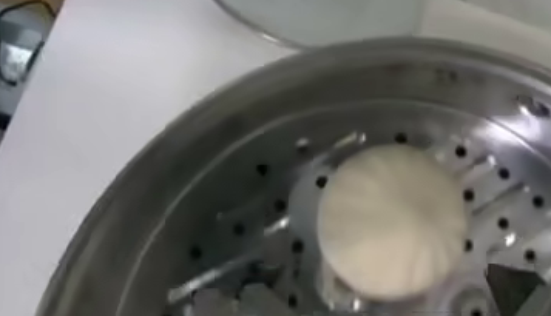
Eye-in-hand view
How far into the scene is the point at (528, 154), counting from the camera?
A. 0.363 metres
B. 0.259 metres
B
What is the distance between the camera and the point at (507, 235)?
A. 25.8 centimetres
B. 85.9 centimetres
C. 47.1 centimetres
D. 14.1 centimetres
A
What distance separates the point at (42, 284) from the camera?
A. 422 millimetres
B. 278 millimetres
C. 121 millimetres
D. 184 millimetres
A
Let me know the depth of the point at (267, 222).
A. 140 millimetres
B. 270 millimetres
B
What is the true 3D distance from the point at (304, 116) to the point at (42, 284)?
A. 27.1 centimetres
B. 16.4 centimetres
A
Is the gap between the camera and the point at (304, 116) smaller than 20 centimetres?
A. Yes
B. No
B
